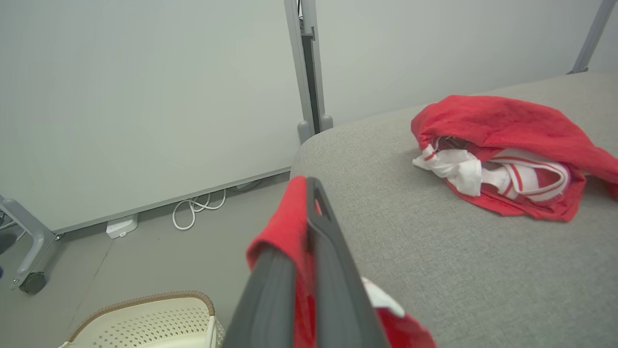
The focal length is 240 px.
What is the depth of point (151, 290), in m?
0.636
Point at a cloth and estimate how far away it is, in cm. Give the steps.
Position in the image: (515, 133)
Opposite edges: (509, 215), (520, 100)
Size in the image = √((520 - 509)² + (215 - 100)²) = 116 px
Actual size ≈ 11.7 cm
Distance from the camera = focal length × actual size / size in the image = 240 × 11.7 / 116 = 24.2 cm
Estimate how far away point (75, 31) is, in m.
0.501
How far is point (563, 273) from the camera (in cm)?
18.6
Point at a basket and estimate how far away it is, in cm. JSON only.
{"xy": [168, 319], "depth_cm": 48.8}
